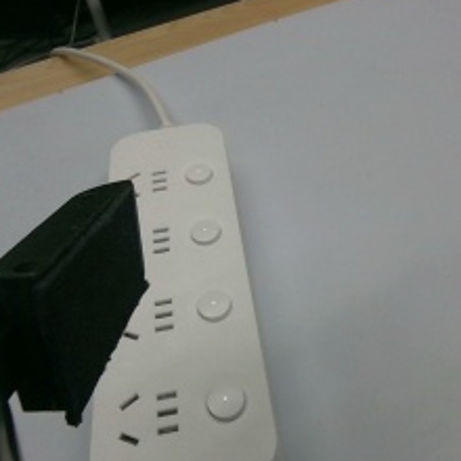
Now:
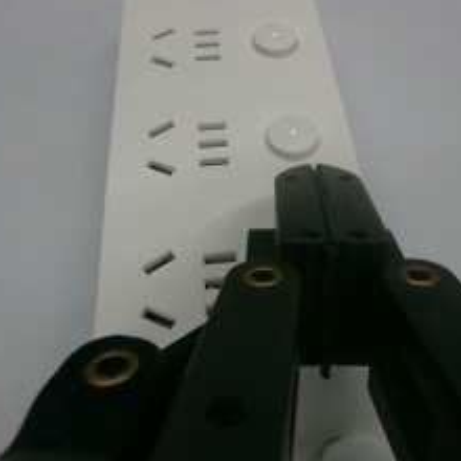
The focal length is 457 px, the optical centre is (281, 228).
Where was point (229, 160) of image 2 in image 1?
[169, 249]
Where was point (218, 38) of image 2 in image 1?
[166, 176]
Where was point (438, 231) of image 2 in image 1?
[308, 279]
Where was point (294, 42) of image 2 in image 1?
[209, 175]
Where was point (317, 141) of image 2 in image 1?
[218, 234]
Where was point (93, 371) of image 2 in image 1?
on the gripper
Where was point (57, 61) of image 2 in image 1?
[70, 192]
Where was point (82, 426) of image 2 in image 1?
on the gripper
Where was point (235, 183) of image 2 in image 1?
[172, 261]
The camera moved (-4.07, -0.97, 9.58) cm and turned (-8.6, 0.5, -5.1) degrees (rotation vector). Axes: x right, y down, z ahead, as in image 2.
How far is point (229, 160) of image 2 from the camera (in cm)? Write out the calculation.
In image 1: (169, 249)
Lens distortion: small
With the camera's turn undone = (169, 249) rotated by (8.6, -0.5, 5.1) degrees = (166, 170)
Shift in x = 166 − 229 = -63 px
Pixels from centre = 166 − 281 = -115 px
Depth = (focal length × move right − pixels from centre × move ahead) / shift = (457 × (-4.07) − (-115) × 9.58) / (-63) = (-1859.99 − (-1101.7)) / (-63) = -758.29 / (-63) = 12.0 cm
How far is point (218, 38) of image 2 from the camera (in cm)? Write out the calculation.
In image 1: (166, 176)
Lens distortion: small
With the camera's turn undone = (166, 176) rotated by (8.6, -0.5, 5.1) degrees = (167, 94)
Shift in y = 94 − 38 = 56 px
Pixels from centre = 94 − 228 = -134 px
Depth = (focal length × move down − pixels from centre × move ahead) / shift = (457 × (-0.97) − (-134) × 9.58) / 56 = (-443.29 − (-1283.72)) / 56 = 840.43 / 56 = 15.0 cm
